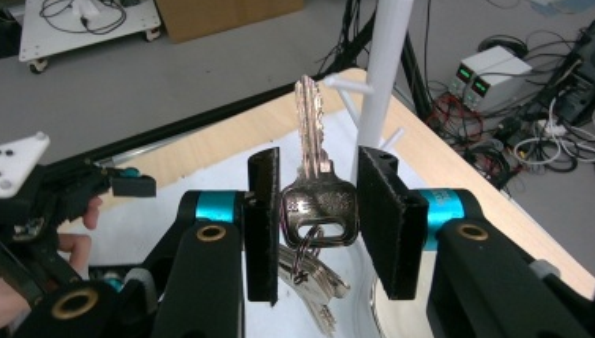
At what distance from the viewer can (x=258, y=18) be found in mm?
1850

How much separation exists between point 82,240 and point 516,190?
1288 mm

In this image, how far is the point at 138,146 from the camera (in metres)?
1.333

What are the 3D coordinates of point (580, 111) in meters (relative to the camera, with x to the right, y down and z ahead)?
(1.034, -0.212, 1.288)

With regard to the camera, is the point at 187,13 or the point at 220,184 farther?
the point at 187,13

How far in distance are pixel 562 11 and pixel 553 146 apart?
1.016m

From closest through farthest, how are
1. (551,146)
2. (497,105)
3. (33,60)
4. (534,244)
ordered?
(534,244), (551,146), (497,105), (33,60)

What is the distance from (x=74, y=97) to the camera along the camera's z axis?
1528 mm

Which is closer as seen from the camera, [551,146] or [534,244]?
[534,244]

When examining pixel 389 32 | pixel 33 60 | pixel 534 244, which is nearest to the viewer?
pixel 389 32

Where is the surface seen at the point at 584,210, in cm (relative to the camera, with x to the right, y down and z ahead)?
(92.2, 13.4, 113.6)

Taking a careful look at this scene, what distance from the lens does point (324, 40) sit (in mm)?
1735

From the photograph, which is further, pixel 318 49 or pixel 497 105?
pixel 318 49

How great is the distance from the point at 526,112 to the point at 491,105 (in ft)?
0.405

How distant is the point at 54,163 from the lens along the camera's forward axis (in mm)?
1303

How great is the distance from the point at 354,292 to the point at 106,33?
1.855 m

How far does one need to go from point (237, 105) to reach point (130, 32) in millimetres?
753

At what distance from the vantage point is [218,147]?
0.500 meters

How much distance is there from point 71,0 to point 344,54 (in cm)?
165.2

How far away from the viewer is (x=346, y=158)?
1.503 ft

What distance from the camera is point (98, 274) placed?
252mm

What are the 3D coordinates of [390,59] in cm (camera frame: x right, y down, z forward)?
(6.1, -7.2, 22.5)

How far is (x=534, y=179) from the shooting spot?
120.4 cm
